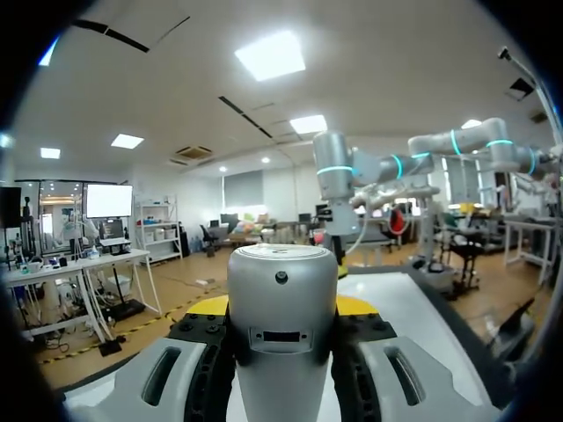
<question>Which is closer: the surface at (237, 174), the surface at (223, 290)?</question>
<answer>The surface at (223, 290) is nearer the lens.</answer>
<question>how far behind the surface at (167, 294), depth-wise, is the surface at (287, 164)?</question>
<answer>My estimate is 3.22 m.</answer>
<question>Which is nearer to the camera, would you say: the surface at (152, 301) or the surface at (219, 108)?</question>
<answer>That would be the surface at (152, 301).</answer>
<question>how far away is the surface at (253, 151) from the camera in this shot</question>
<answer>About 4.22 m.</answer>
